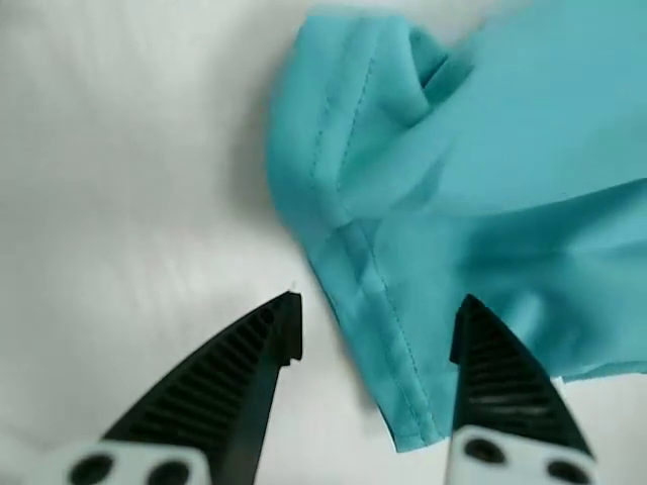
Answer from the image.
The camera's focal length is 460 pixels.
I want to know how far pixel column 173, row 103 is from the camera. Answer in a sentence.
That's 5.4 in.

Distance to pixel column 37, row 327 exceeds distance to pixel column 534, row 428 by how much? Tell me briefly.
Roughly 3.5 in farther from the camera.

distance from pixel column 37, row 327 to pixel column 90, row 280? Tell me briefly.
1.2 in or so.

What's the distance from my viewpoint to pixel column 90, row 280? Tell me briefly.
Approximately 6.4 in.

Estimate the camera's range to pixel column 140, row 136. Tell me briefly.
Looks like 5.6 in.

